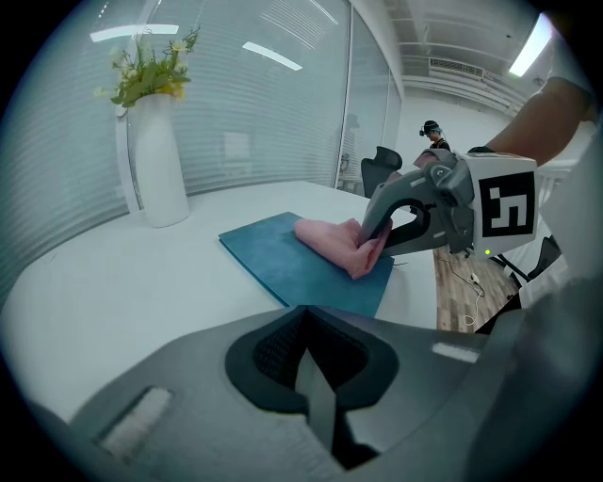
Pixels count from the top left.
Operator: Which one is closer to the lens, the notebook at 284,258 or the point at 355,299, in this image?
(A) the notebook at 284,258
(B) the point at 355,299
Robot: B
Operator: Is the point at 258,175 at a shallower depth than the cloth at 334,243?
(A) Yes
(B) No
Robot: B
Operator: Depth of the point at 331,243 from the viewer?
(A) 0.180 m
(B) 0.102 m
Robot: A
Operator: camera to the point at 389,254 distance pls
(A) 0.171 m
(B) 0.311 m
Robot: A
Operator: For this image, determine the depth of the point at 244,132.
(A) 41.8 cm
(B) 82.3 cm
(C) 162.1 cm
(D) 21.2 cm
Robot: A
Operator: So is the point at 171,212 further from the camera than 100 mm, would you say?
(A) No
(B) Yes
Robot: B
